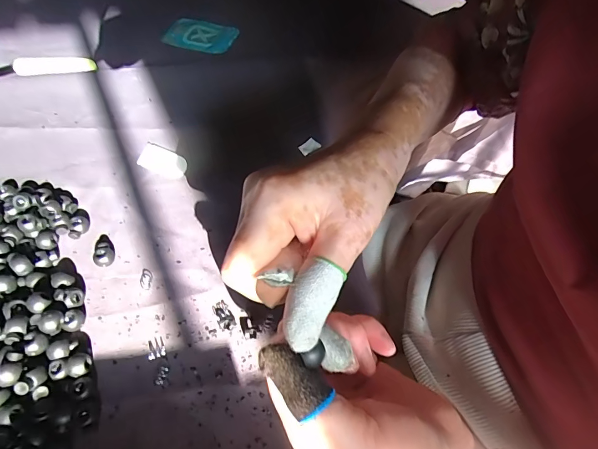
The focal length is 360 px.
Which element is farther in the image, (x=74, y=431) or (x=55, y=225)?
(x=55, y=225)

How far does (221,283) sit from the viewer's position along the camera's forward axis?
0.960ft

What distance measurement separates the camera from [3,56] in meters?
0.46

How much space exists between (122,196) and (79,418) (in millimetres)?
184

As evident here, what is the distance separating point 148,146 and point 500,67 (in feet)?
1.06

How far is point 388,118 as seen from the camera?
0.721 ft

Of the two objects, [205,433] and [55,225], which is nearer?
[205,433]

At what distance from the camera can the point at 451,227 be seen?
0.38 metres

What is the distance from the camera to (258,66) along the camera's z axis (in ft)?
1.43

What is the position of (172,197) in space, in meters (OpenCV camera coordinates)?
(-0.118, -0.025, 0.336)

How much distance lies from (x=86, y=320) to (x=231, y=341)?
11.3cm

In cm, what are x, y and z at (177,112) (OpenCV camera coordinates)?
(-13.3, -12.3, 39.4)

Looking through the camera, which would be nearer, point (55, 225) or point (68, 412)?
point (68, 412)

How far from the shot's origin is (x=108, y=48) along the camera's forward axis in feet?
1.62

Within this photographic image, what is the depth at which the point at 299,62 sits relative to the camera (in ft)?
1.51

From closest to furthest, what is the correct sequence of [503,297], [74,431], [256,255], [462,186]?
[256,255]
[74,431]
[503,297]
[462,186]

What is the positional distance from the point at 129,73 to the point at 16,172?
0.16 m

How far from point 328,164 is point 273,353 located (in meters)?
0.09

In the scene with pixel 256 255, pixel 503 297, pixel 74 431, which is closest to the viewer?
pixel 256 255

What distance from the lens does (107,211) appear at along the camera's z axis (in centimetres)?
32.6

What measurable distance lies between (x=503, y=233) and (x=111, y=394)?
12.24 inches

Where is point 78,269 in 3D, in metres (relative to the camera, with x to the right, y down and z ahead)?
(-0.183, 0.038, 0.299)

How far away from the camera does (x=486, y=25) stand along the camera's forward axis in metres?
0.27
